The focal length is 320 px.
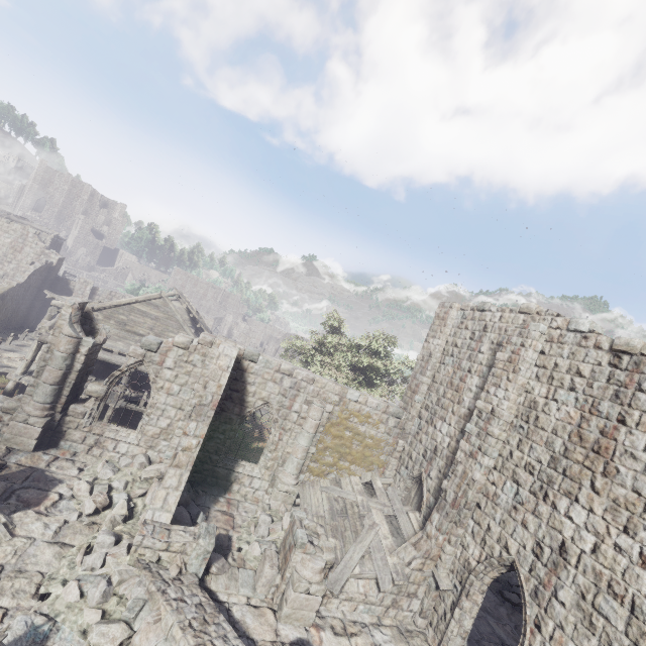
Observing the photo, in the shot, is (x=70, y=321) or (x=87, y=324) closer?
(x=70, y=321)

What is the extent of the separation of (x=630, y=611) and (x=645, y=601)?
1.34 ft

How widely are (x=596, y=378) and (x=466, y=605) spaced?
809 centimetres

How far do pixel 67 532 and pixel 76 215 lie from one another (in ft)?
306

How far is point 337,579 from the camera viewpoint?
34.6 feet

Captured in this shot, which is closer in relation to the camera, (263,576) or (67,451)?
(263,576)

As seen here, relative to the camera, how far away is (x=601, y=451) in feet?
28.1

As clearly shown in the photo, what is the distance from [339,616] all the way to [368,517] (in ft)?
11.5

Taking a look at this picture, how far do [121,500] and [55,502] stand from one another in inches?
72.1

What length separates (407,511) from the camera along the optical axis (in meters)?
14.0

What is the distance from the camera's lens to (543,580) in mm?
8586

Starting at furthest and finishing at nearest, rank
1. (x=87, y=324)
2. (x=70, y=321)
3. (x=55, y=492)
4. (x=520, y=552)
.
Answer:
(x=87, y=324)
(x=70, y=321)
(x=55, y=492)
(x=520, y=552)

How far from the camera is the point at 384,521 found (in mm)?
13141

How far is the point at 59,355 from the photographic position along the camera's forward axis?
11.6m

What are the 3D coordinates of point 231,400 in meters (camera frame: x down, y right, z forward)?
(3.32, -3.93, 13.91)

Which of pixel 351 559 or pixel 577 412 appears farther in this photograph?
pixel 351 559

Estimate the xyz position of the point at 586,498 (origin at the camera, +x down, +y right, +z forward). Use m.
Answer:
(4.58, 6.90, 8.45)

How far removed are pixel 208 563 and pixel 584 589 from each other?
9902mm

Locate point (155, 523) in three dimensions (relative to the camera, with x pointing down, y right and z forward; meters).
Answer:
(5.82, -4.85, 9.38)

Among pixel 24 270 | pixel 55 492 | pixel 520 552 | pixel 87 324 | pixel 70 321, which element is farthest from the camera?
pixel 24 270

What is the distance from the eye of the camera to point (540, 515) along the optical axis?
9.27 m

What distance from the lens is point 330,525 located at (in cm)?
1275

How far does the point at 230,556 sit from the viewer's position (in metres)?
10.6
